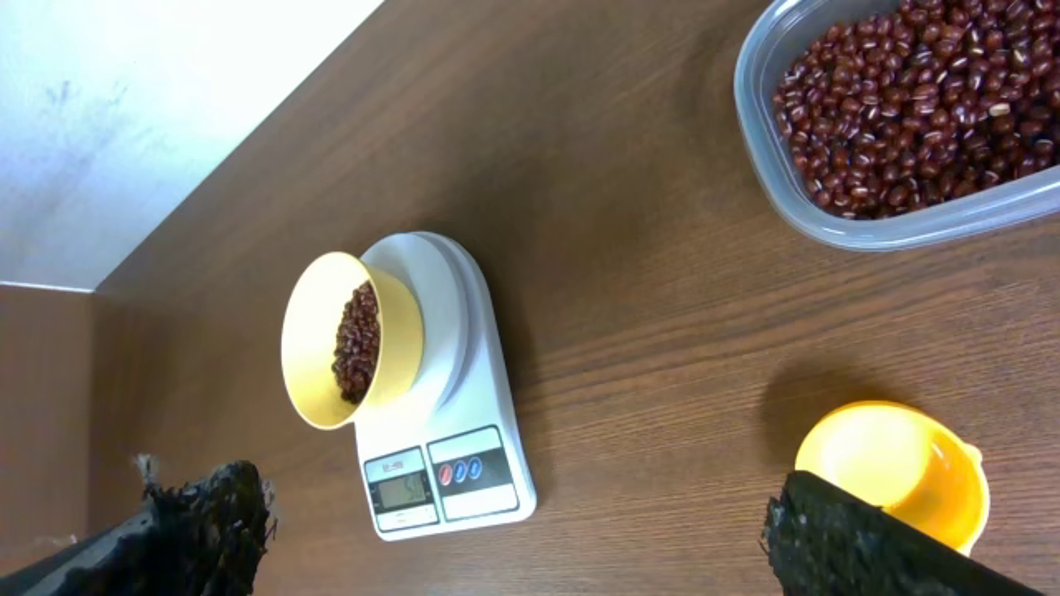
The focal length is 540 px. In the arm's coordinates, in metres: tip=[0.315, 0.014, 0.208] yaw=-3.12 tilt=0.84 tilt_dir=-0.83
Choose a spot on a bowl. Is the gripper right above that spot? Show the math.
Bowl: pixel (878, 447)
Going straight down, the gripper lands at: (784, 425)
Error right in the image ≈ 0.041 m
Error up in the image ≈ -0.007 m
Image right, in the arm's axes = (cos(yaw), sin(yaw)) = (cos(-3.12), sin(-3.12)) = (-1.000, -0.022)
Image up, in the arm's axes = (-sin(yaw), cos(yaw)) = (0.022, -1.000)
Move = error right · image right + error up · image up = 0.041 · (-1.000, -0.022) + (-0.007) · (0.022, -1.000) = (-0.041, 0.006) m
New position = tip + move = (0.315, 0.014) + (-0.041, 0.006) = (0.274, 0.020) m
Length of the move = √((-0.041)² + 0.006²) = 0.041 m
Lined up (within 0.02 m)? 0.041 ≥ 0.02, so no
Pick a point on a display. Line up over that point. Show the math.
Display: pixel (403, 489)
Going straight down, the gripper lands at: (784, 425)
Error right in the image ≈ -0.258 m
Error up in the image ≈ -0.056 m
Image right, in the arm's axes = (cos(yaw), sin(yaw)) = (cos(-3.12), sin(-3.12)) = (-1.000, -0.022)
Image up, in the arm's axes = (-sin(yaw), cos(yaw)) = (0.022, -1.000)
Move = error right · image right + error up · image up = -0.258 · (-1.000, -0.022) + (-0.056) · (0.022, -1.000) = (0.257, 0.062) m
New position = tip + move = (0.315, 0.014) + (0.257, 0.062) = (0.572, 0.076) m
Length of the move = √(0.257² + 0.062²) = 0.264 m
Lined up to begin with (within 0.02 m)? 0.264 ≥ 0.02, so no
